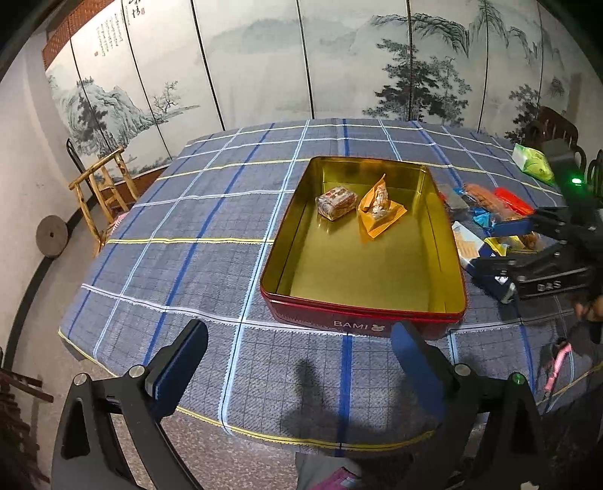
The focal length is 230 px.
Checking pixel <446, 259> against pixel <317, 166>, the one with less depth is pixel <446, 259>.
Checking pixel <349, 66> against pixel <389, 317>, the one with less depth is pixel <389, 317>.
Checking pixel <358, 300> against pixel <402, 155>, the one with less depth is pixel <358, 300>.
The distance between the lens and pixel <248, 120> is 1.06 metres.
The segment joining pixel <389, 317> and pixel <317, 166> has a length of 0.25 metres.
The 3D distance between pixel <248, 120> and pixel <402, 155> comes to 0.97 metres.
